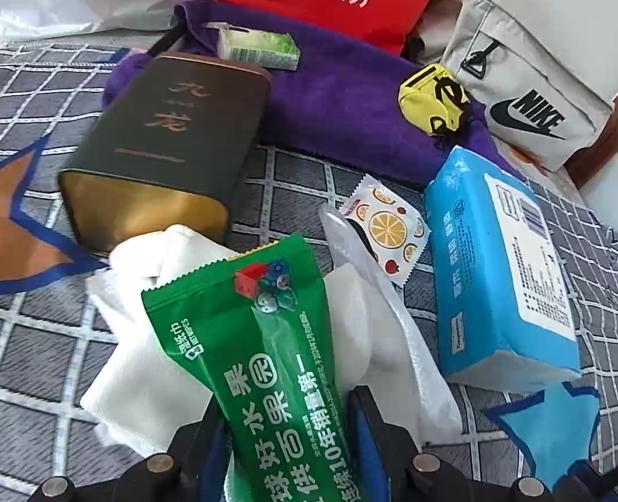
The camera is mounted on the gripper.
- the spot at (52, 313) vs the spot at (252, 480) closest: The spot at (252, 480).
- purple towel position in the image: (344, 97)
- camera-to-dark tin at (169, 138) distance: 14.2 centimeters.
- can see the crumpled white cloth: Yes.
